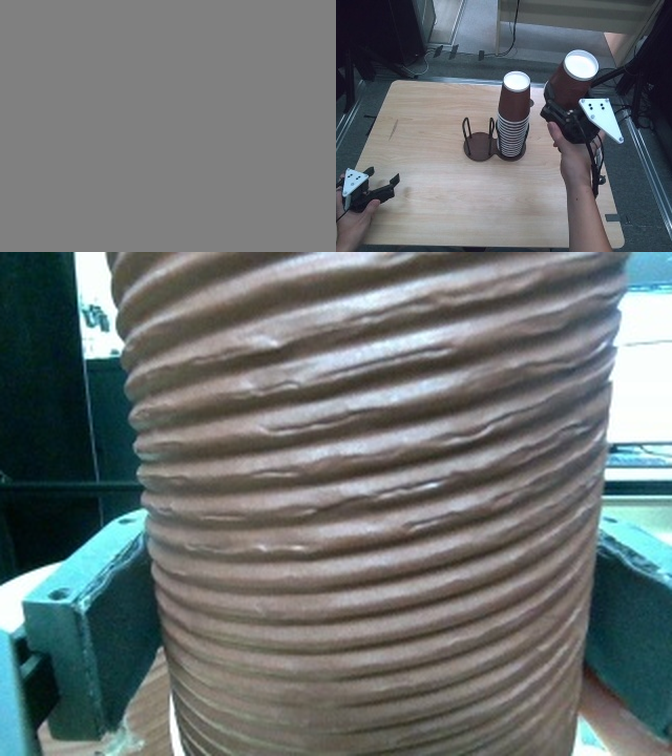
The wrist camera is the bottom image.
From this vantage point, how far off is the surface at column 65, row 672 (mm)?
It's about 66 millimetres away.

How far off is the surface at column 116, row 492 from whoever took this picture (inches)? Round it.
47 inches, roughly.

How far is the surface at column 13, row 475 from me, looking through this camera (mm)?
It's about 1224 millimetres away.

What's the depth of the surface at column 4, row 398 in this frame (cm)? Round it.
Roughly 117 centimetres.

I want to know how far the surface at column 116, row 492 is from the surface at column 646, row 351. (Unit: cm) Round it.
About 184 centimetres.

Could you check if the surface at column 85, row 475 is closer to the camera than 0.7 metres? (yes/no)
No.

